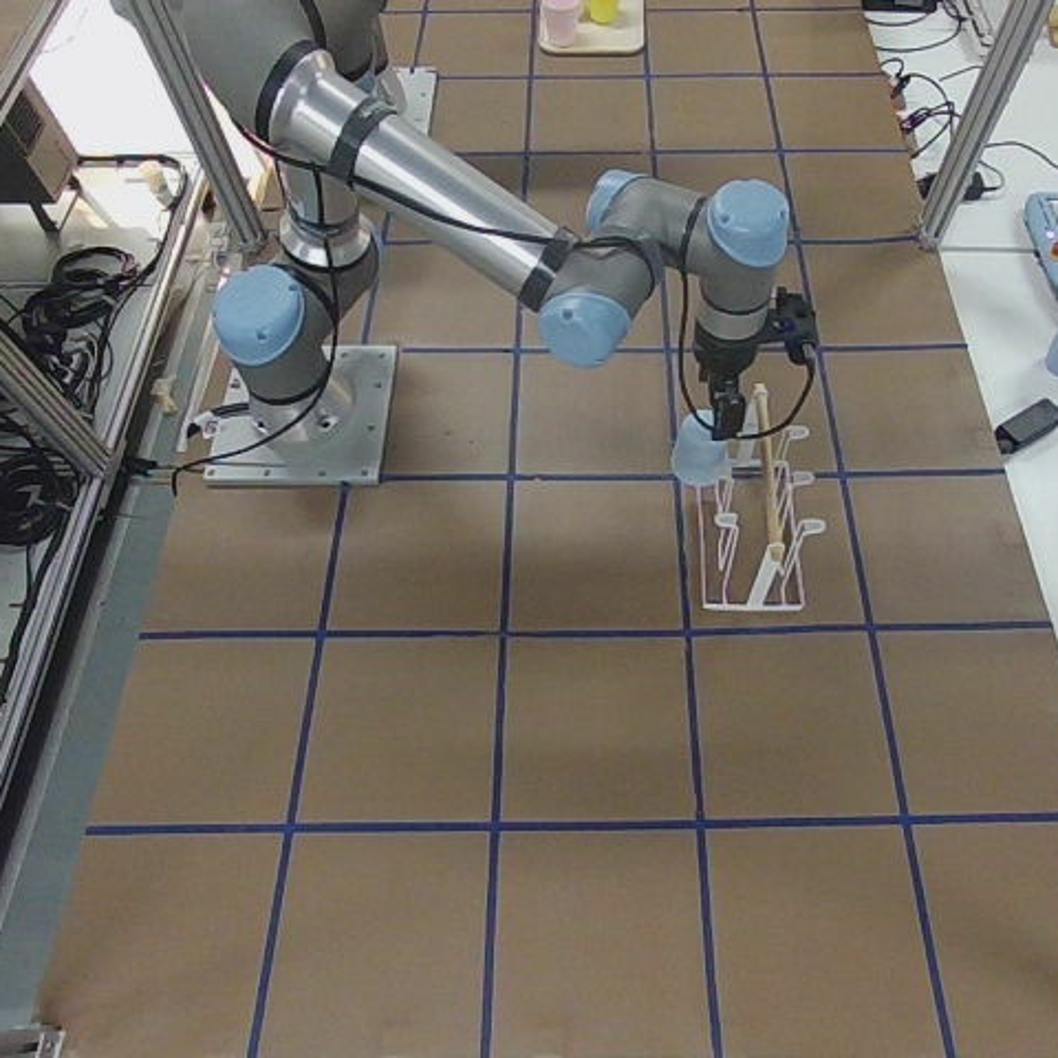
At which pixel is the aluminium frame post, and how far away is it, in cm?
(1015, 49), 110.1 cm
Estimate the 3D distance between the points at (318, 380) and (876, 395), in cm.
82.7
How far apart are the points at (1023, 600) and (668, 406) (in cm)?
55.9
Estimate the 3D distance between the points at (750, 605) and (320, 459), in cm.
64.6
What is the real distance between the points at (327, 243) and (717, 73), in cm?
104.7
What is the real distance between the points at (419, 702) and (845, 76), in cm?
149.8
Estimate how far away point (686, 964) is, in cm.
87.5
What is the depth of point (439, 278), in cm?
138.4
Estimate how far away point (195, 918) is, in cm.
90.2
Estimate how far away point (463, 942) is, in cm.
88.8
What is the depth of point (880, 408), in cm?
123.7
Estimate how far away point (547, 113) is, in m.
1.612
